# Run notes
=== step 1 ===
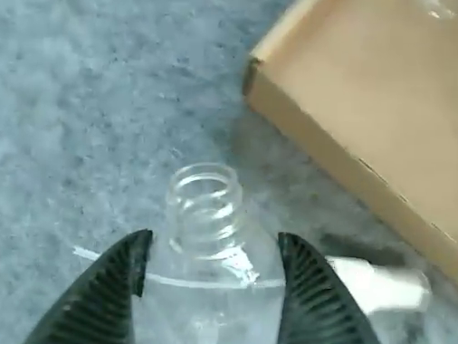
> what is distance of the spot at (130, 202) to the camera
0.187 m
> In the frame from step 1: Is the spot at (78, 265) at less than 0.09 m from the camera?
nope
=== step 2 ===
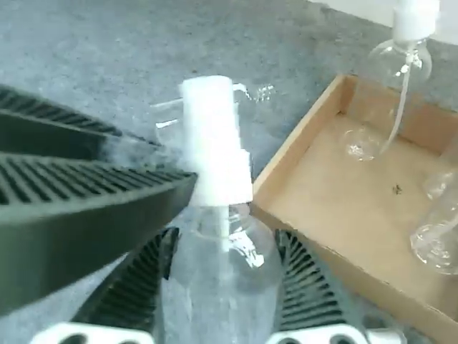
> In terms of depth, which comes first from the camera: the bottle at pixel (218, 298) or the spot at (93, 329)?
the spot at (93, 329)
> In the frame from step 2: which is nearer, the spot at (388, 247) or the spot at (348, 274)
the spot at (348, 274)
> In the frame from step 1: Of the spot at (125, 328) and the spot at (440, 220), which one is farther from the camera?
the spot at (440, 220)
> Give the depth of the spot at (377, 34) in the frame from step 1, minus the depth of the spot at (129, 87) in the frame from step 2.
-0.128 m
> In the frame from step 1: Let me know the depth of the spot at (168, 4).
0.207 m
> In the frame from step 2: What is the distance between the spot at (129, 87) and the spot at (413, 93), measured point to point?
0.263 m
